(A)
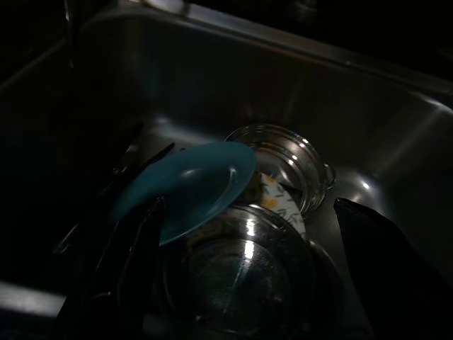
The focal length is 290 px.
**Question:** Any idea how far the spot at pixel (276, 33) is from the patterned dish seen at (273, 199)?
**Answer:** 232 mm

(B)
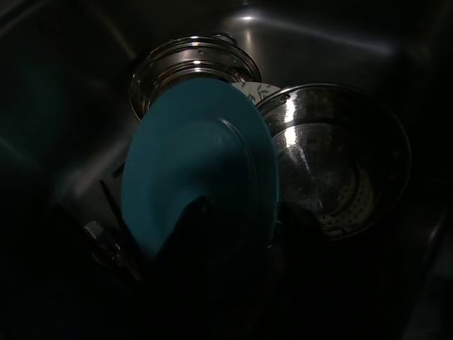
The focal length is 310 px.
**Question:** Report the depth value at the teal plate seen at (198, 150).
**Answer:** 277 mm

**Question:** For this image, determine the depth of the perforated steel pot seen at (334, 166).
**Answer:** 331 mm

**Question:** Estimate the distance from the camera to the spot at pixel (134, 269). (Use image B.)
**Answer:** 322 mm

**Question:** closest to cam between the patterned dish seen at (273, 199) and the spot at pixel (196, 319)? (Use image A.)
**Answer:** the spot at pixel (196, 319)

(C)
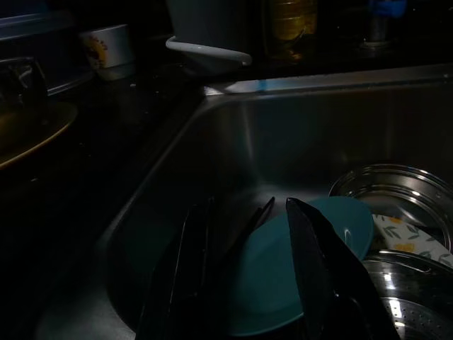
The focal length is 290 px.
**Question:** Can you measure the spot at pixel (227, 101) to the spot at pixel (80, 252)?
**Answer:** 294 mm

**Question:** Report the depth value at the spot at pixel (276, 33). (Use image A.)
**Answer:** 401 mm

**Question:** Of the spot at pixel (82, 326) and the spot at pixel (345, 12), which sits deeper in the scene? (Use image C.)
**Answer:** the spot at pixel (345, 12)

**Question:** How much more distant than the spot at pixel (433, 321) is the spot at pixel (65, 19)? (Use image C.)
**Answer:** 191 mm

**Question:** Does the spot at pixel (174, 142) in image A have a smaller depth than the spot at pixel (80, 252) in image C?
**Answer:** no

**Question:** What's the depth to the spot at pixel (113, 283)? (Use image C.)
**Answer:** 185 mm

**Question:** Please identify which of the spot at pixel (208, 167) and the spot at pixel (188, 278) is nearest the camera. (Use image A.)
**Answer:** the spot at pixel (188, 278)

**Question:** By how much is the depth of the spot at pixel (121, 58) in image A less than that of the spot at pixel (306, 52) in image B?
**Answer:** 111 mm

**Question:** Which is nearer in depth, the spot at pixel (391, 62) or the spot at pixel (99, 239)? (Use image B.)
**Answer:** the spot at pixel (99, 239)

